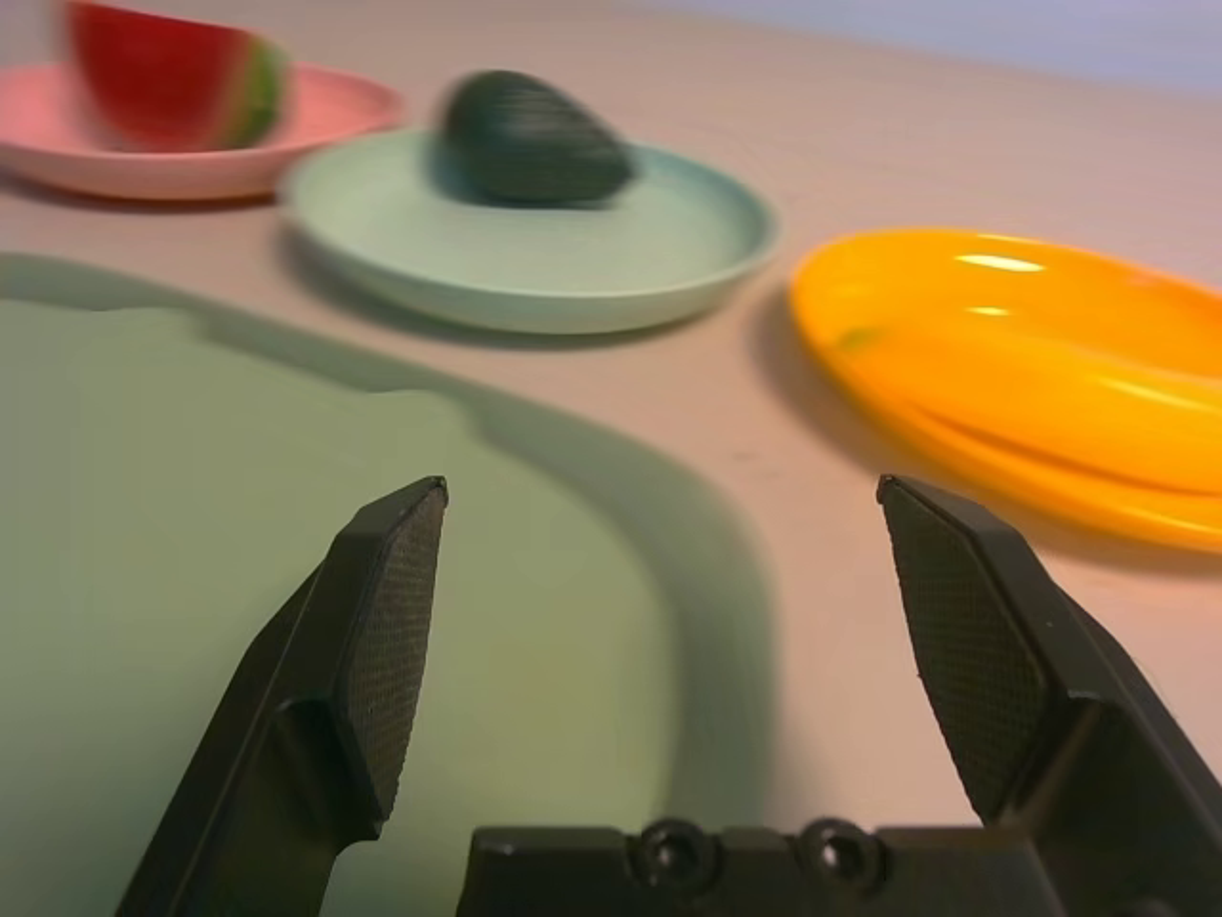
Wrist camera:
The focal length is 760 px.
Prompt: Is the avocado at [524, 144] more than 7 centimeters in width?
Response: No.

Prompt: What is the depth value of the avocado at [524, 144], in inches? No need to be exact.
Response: 12 inches.

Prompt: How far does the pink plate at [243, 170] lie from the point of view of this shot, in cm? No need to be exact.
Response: 30 centimeters.

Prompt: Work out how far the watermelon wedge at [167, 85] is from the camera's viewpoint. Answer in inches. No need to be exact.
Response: 12 inches.

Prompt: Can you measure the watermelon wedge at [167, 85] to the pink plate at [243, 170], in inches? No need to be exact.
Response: 2 inches.

